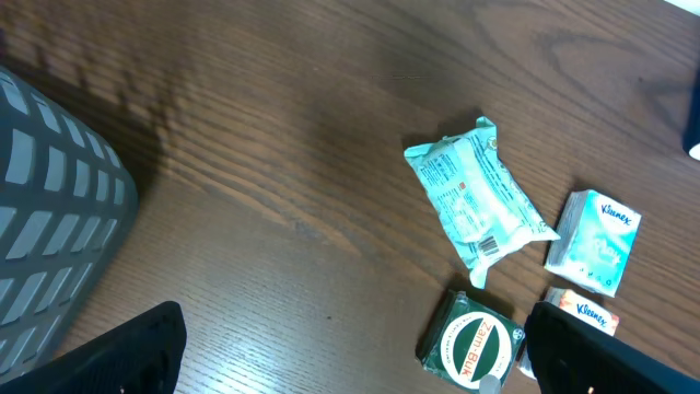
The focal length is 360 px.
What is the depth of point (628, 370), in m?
0.061
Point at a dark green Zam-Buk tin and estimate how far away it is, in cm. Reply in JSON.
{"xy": [470, 348], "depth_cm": 26.7}
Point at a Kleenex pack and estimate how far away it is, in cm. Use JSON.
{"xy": [598, 223], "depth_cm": 28.6}
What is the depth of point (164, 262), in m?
0.278
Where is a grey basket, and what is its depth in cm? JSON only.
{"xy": [69, 200], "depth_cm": 17.9}
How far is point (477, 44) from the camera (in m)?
0.332
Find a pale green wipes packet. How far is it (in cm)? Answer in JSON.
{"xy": [492, 222], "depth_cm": 27.2}
